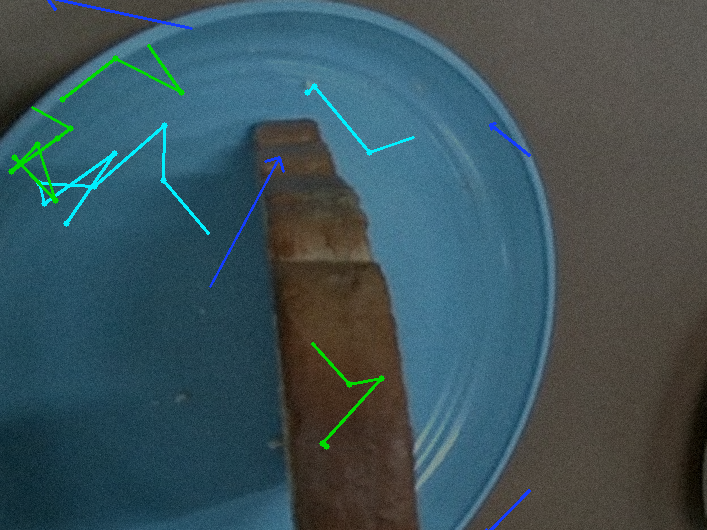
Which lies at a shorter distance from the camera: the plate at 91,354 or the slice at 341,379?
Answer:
slice
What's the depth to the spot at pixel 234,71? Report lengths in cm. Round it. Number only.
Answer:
23
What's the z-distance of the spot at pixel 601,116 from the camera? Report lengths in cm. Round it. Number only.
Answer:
33
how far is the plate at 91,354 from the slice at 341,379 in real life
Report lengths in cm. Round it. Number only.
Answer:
12
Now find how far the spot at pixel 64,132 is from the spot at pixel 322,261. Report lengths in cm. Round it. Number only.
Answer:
10
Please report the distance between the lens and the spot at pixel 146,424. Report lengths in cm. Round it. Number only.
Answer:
25
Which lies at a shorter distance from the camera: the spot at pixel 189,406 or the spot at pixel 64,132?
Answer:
spot at pixel 64,132
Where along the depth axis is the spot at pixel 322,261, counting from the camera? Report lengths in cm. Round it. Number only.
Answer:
14
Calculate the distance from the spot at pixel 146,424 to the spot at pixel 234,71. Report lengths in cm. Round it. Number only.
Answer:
10
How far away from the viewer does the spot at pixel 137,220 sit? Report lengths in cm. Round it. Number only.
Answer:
23
